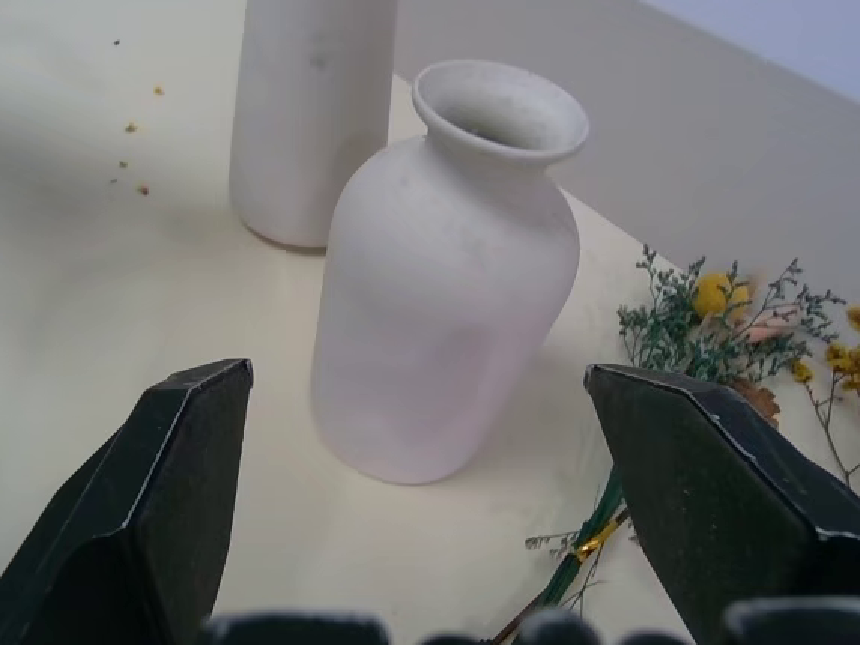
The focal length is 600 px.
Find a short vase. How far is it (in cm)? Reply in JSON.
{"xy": [442, 278], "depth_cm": 17.2}
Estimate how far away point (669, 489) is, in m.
0.079
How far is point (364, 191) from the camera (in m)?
0.177
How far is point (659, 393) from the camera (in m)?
0.082
